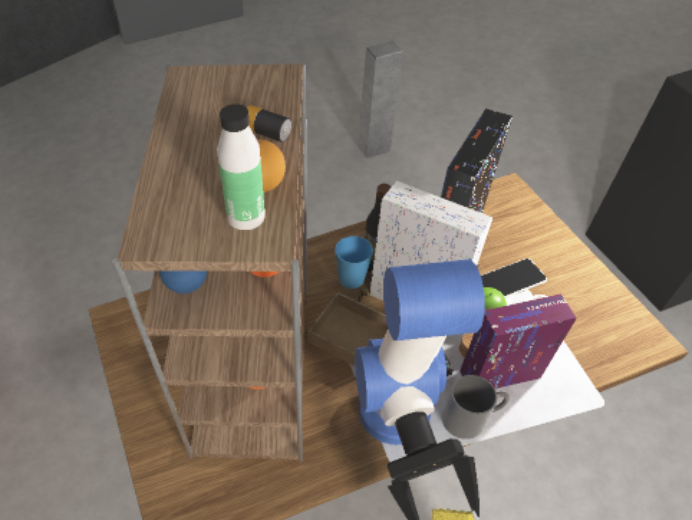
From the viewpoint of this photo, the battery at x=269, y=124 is 0.83 m away.
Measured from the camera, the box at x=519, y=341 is 1.12 m away.
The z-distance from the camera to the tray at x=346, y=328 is 1.33 m.
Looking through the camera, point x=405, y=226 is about 1.20 m away.
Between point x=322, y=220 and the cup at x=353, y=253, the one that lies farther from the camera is point x=322, y=220.
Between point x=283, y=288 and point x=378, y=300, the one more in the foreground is point x=283, y=288.
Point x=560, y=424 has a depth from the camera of 2.23 m.
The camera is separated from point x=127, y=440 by 1.13 m.
